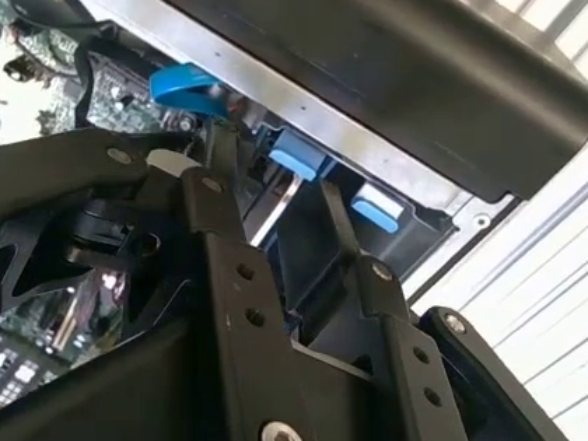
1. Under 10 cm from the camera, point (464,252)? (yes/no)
no
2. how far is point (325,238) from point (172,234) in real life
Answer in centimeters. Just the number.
4.3
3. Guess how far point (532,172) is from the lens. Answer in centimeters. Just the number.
15.3
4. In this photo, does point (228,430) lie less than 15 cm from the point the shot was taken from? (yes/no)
yes
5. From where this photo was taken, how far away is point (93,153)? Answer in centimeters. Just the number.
10.7
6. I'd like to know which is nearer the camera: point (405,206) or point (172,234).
point (172,234)
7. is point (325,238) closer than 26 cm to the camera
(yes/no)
yes
